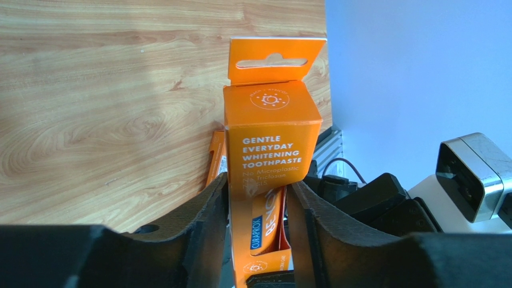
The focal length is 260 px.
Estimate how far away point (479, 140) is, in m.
0.158
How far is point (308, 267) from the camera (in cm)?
8.3
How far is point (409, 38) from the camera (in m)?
0.621
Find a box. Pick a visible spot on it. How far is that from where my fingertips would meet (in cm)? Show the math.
Where the fingertips would meet: pixel (258, 179), depth ≈ 14.9 cm
Box: pixel (273, 118), depth ≈ 9.8 cm
Forward = object depth - fingertip depth = 9.8 - 14.9 = -5.1 cm
Right of the fingertips ≈ 0.6 cm
Down from the fingertips ≈ -2.9 cm
Total distance = √(forward² + right² + down²) = √((-5.1)² + 0.6² + (-2.9)²) = 5.9 cm
